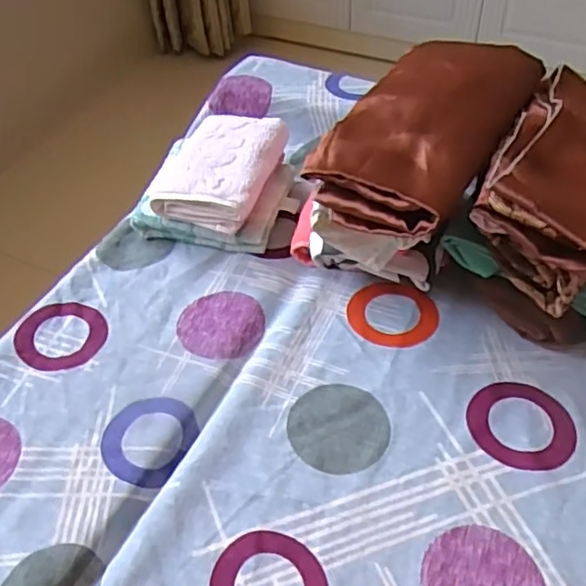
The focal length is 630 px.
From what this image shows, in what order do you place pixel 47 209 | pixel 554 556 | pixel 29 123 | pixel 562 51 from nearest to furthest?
pixel 554 556 → pixel 562 51 → pixel 29 123 → pixel 47 209

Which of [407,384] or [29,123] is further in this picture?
[29,123]

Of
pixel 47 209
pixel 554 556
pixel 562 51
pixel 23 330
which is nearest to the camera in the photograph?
pixel 554 556

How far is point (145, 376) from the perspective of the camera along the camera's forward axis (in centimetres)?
64.0

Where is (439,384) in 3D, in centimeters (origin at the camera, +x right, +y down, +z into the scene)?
(14.3, 8.9, 61.1)

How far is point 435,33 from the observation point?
5.322ft

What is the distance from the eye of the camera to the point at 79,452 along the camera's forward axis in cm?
58.1

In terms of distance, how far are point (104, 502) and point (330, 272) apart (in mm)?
335

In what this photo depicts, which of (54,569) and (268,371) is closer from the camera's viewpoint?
(54,569)

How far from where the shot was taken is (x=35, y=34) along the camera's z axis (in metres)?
1.648

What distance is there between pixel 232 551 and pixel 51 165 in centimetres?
159.1

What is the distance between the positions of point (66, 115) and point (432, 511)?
163.7 centimetres

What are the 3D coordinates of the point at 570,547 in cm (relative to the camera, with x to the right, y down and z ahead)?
(22.3, 20.6, 50.4)

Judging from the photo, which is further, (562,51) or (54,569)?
(562,51)

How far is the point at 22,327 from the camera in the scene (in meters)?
0.677

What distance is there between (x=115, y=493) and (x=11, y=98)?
1.420m

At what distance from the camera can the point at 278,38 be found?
5.792ft

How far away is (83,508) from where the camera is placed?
0.545 metres

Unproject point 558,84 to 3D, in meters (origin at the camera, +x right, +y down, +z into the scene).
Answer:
(0.278, -0.218, 0.654)

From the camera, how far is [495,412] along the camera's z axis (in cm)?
58.5

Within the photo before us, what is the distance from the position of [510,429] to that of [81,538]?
389 millimetres

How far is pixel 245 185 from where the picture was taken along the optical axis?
0.715 metres

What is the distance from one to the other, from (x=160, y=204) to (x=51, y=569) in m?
0.403
